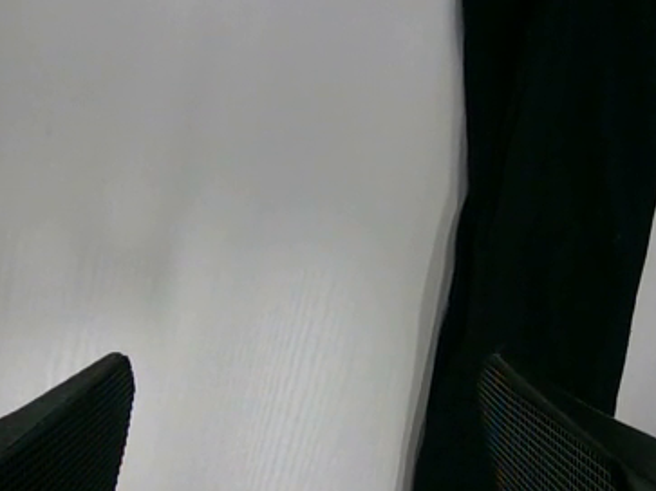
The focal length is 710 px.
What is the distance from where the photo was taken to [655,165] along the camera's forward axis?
17.64 inches

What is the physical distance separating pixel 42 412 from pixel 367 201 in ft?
0.930

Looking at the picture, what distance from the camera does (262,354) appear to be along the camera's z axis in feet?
1.181

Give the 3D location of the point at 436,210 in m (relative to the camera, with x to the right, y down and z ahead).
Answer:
(0.060, -0.019, 0.398)

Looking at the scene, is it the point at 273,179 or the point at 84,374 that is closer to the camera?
the point at 84,374

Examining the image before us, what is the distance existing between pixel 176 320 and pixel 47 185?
85 millimetres

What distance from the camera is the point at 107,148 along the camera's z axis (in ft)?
1.068

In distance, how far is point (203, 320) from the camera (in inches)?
13.66

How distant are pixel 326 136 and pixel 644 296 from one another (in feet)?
0.814

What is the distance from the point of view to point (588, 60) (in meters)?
0.412

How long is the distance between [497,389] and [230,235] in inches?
9.04

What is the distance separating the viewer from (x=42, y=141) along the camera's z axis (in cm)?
31.4

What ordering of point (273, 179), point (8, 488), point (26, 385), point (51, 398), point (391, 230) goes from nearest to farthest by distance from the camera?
point (8, 488) < point (51, 398) < point (26, 385) < point (273, 179) < point (391, 230)

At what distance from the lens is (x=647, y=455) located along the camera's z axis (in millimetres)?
92

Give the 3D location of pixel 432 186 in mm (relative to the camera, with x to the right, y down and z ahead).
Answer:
(58, -32, 396)

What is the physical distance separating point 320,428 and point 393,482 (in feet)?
0.191

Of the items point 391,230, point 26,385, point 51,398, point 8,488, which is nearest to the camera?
point 8,488

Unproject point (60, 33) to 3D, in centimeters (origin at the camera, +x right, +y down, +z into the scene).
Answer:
(-11.8, -9.3, 31.5)

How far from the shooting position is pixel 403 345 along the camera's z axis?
0.394 m

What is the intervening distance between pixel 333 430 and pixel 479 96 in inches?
7.84

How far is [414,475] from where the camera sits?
1.307ft

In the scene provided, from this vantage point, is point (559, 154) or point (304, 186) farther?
point (559, 154)

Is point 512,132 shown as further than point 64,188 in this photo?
Yes
